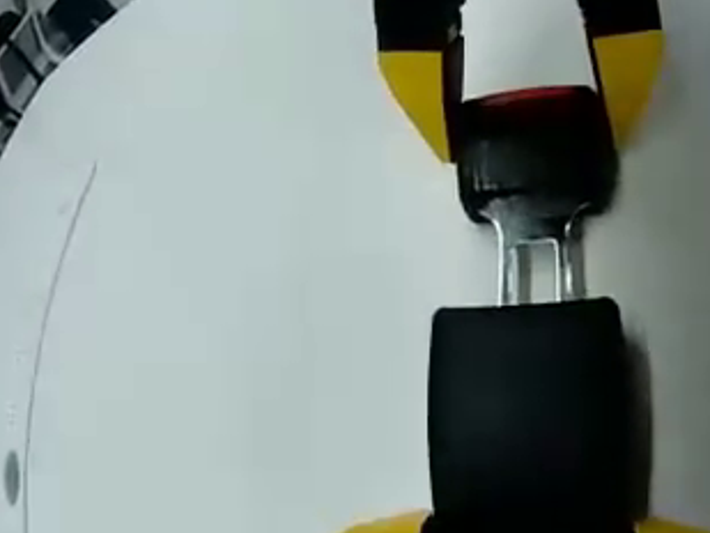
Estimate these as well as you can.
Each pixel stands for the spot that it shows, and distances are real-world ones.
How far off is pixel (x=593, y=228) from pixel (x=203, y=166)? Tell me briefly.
The distance is about 0.206 metres.
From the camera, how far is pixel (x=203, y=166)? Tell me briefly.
0.260 metres.
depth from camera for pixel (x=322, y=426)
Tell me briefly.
Close to 0.162 metres.
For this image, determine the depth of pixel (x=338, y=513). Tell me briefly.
That's 0.147 metres.
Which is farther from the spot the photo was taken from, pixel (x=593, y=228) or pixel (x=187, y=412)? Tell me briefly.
My answer is pixel (x=187, y=412).
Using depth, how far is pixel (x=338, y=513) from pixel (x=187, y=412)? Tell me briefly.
Approximately 0.084 metres.
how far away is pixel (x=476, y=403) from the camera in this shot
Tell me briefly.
I'd say 0.110 metres.
